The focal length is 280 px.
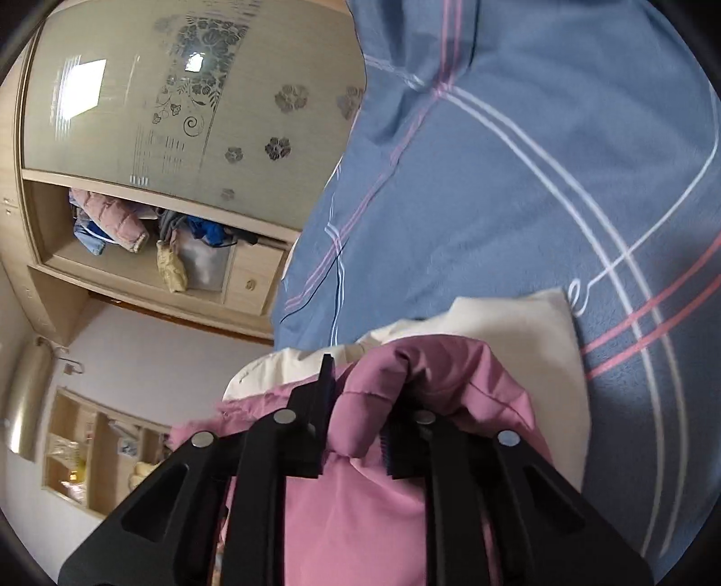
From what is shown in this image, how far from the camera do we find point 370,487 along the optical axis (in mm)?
119

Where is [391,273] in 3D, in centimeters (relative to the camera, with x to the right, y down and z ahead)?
(3.5, -2.2, 27.9)

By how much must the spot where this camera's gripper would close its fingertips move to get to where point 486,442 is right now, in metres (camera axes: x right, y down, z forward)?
(0.040, 0.010, -0.058)

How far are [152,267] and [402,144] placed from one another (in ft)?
4.632

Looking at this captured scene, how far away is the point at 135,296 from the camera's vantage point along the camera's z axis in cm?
104.6

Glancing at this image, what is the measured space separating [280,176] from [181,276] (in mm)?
679

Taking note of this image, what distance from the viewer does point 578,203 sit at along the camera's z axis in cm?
10.9

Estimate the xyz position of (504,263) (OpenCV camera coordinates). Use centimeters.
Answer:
(8.9, -1.9, 15.1)

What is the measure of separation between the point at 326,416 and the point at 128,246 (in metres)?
1.241

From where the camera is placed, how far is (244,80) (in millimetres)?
575

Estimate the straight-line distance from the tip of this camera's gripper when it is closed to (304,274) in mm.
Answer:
481

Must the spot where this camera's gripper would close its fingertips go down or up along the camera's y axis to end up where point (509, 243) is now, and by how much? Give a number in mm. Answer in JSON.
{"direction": "up", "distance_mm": 68}

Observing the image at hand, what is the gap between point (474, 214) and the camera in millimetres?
187

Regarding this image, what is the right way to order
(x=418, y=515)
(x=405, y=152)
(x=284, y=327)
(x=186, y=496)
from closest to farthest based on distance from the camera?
(x=186, y=496), (x=418, y=515), (x=405, y=152), (x=284, y=327)

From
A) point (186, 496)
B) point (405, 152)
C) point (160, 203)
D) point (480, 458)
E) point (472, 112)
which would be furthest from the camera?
point (160, 203)

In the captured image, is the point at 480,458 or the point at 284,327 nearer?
the point at 480,458

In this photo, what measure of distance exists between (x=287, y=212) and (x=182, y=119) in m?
0.504

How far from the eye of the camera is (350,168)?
0.489 meters

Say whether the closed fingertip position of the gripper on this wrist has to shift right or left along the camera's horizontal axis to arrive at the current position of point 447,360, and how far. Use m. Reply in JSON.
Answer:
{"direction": "right", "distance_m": 0.030}

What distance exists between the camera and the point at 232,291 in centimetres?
123.8

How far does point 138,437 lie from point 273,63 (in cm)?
213.4

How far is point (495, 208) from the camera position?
0.169m

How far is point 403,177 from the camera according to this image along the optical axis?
0.993 ft

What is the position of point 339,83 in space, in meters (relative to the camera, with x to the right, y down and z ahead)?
(-0.049, -0.609, 0.630)

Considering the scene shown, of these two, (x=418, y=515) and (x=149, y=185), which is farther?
(x=149, y=185)

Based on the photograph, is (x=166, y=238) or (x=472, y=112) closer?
(x=472, y=112)

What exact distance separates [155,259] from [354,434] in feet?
5.185
